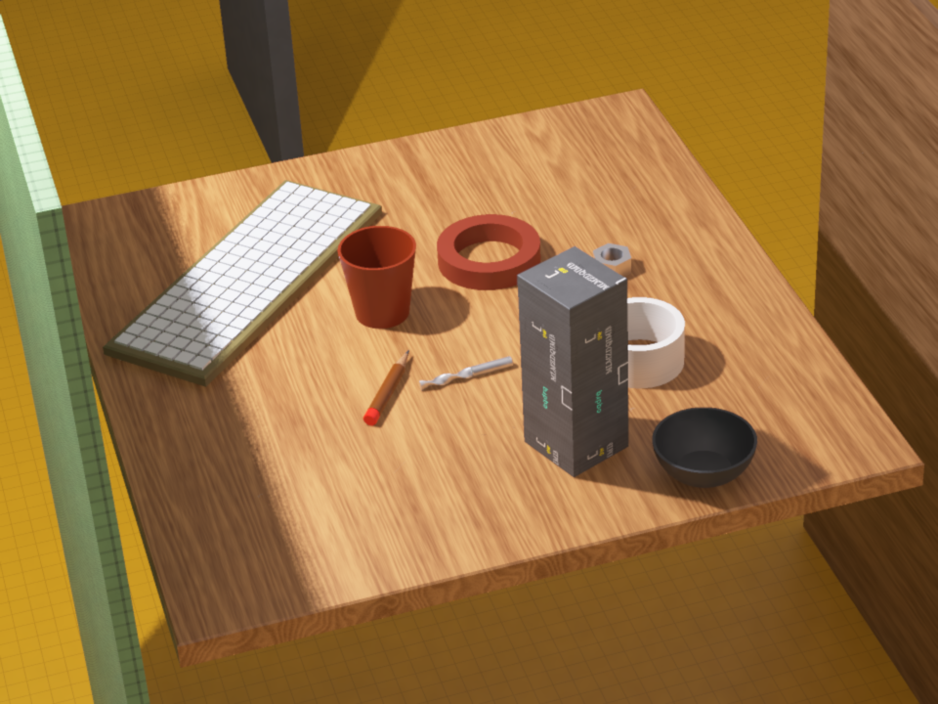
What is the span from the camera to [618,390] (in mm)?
2270

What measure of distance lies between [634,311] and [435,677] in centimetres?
92.2

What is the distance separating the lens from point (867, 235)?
2.944 metres

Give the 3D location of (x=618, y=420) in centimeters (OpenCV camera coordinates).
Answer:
(14.5, 6.7, 229.1)

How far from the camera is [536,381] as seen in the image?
2.267 m

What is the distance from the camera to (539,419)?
2293mm

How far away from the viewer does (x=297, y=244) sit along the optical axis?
2605 mm

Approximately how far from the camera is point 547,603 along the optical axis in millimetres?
3303

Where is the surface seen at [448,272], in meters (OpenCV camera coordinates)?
(-0.022, -0.086, 2.558)

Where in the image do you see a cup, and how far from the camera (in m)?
(379, 274), 2.444 m

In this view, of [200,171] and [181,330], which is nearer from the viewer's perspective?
[181,330]

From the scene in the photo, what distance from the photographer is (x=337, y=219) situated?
264.6 cm

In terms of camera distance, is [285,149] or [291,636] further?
[285,149]

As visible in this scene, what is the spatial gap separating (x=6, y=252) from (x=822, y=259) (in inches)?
42.63

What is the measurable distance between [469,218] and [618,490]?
1.544 ft

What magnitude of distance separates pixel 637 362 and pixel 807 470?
21.2cm

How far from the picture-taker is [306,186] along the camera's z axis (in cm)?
270.6

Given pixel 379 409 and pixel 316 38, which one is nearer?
pixel 379 409
